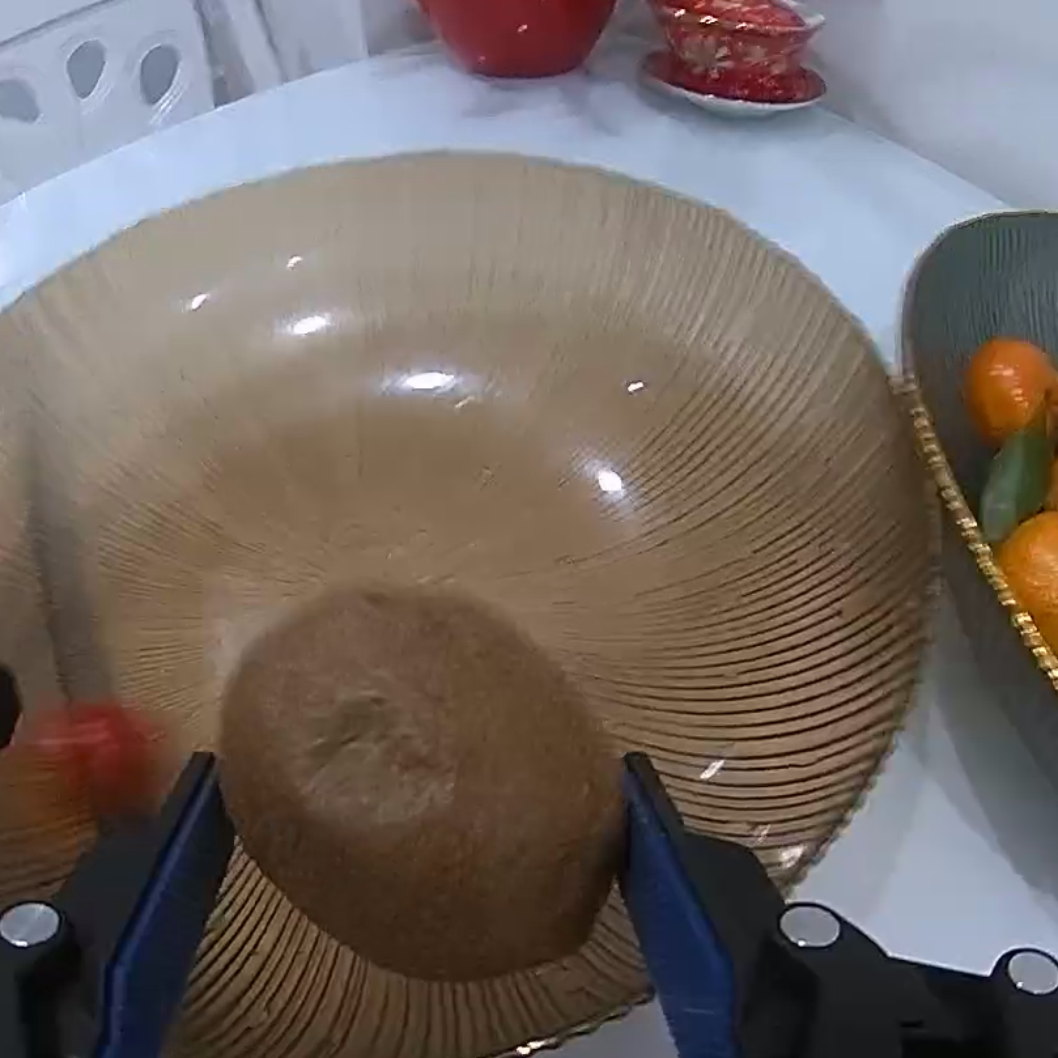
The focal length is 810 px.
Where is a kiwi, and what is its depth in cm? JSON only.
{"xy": [413, 780], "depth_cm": 8.8}
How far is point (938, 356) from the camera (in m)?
0.187
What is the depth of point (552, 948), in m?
0.093
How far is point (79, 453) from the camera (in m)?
0.247
